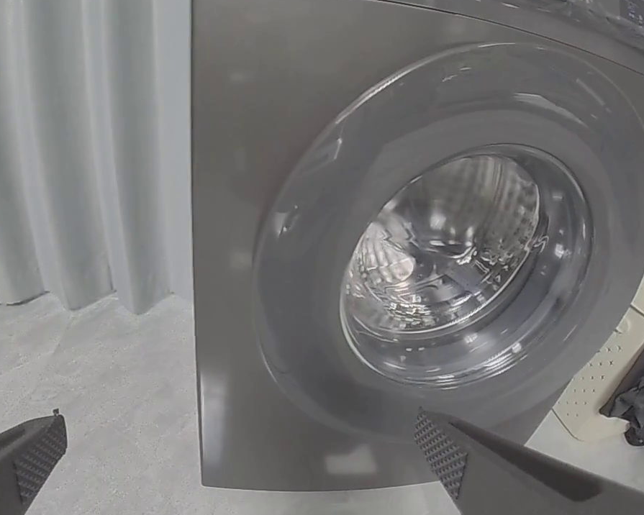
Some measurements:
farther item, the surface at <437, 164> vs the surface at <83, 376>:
the surface at <83, 376>
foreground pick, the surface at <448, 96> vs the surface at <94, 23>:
the surface at <448, 96>
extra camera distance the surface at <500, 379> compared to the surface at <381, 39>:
197 mm
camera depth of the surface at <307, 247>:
329 mm
